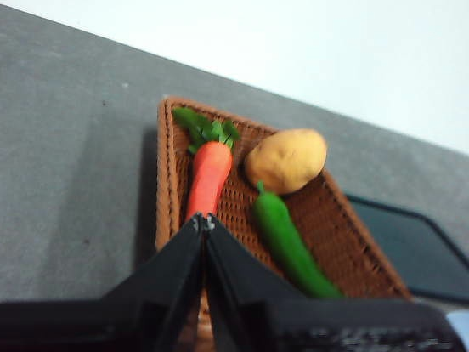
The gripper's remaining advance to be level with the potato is 10.2 in.
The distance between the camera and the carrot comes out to 13.9 in.
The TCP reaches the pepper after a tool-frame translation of 2.9 in right, 4.7 in down and 7.0 in forward.
